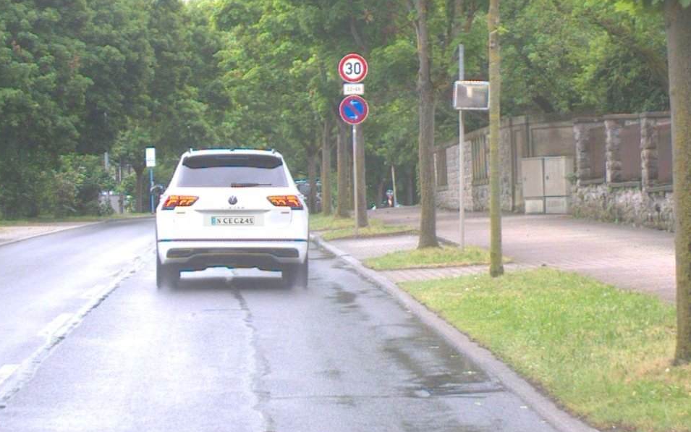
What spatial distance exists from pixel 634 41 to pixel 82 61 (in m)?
27.9

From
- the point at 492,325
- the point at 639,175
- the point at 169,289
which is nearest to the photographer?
the point at 492,325

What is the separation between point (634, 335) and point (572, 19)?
44962mm

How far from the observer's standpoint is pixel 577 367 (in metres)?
15.7

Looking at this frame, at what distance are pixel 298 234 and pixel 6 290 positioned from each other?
3722mm

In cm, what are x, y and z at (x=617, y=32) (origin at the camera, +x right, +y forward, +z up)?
(618, 5633, 412)

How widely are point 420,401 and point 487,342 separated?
430 cm

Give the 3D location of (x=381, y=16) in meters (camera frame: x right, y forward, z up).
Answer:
(0.78, 53.81, 4.30)

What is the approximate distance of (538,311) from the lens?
2041 centimetres

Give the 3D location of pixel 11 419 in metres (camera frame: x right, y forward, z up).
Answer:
(-1.86, 13.78, -1.13)

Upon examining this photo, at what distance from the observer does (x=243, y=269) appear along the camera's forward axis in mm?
27926

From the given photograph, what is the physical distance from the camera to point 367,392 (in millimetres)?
15660

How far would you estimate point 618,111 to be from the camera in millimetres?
51997

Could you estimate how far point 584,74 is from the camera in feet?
201

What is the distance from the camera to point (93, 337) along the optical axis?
64.6 feet

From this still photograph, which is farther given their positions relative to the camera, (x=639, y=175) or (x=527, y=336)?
(x=639, y=175)

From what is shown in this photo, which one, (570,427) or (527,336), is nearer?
(570,427)

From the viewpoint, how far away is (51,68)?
254 feet

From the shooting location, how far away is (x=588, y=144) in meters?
62.1

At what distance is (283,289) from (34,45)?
2043 inches

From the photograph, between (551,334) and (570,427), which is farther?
(551,334)

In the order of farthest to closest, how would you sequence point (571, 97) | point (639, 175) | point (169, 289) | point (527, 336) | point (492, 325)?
point (571, 97)
point (639, 175)
point (169, 289)
point (492, 325)
point (527, 336)

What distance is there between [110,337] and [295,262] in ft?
28.8
